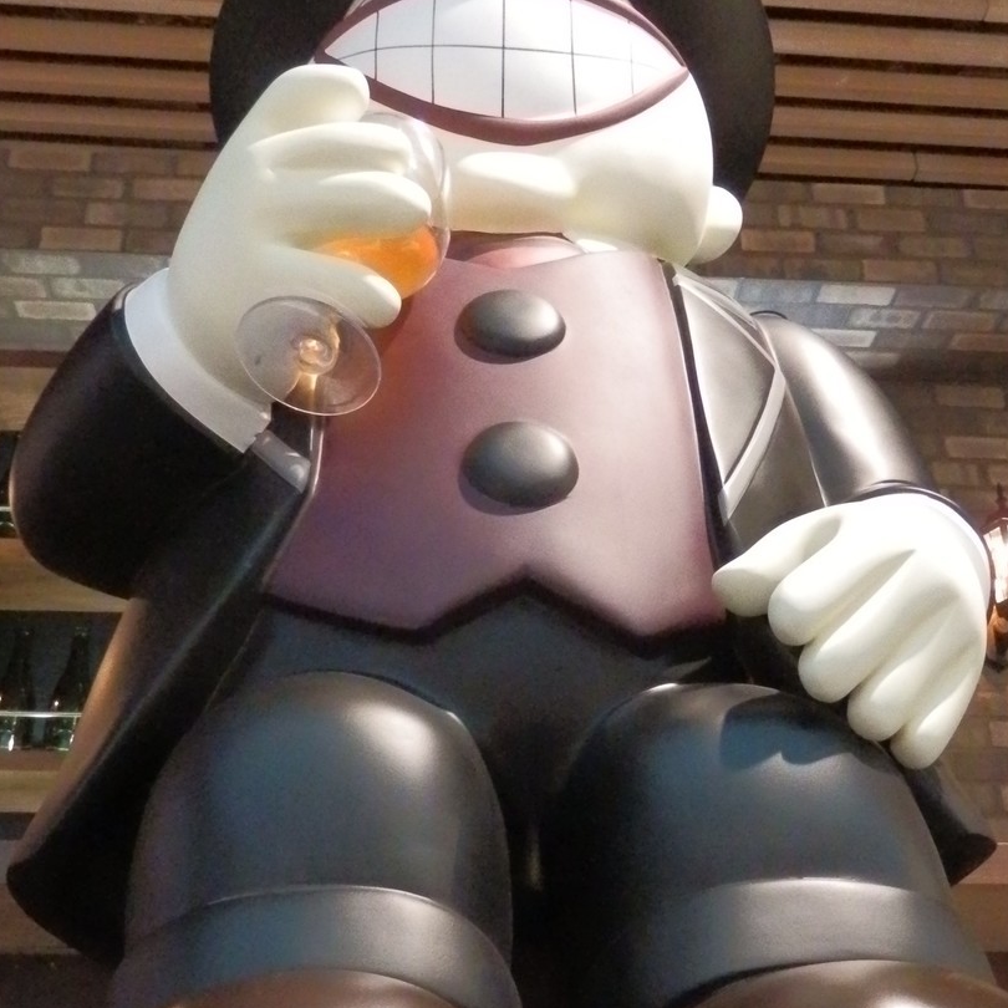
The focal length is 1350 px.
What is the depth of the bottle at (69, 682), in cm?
257.4
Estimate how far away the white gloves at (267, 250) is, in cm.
76.9
